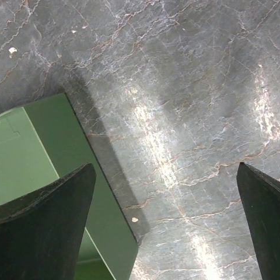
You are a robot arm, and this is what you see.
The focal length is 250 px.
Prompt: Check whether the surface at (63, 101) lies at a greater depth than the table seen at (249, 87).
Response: Yes

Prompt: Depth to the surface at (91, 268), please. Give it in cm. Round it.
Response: About 30 cm

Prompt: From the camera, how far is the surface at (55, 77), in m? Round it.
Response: About 0.24 m

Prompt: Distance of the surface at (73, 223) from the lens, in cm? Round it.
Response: About 12 cm

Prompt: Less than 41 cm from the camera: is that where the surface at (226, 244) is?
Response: Yes

